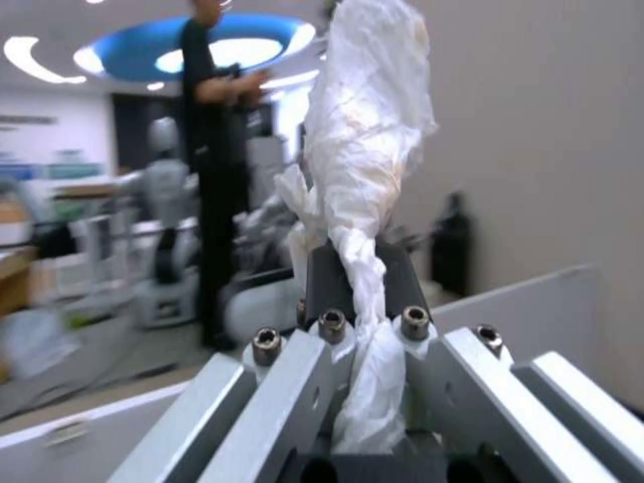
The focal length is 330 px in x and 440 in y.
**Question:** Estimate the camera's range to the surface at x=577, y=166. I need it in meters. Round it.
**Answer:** about 1.21 meters

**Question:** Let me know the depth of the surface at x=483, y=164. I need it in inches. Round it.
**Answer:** about 61 inches

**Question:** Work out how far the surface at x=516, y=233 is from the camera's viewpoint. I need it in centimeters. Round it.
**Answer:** about 144 centimeters

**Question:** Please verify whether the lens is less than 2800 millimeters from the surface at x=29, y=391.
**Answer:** yes

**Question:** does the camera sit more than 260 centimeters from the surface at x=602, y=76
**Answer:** no

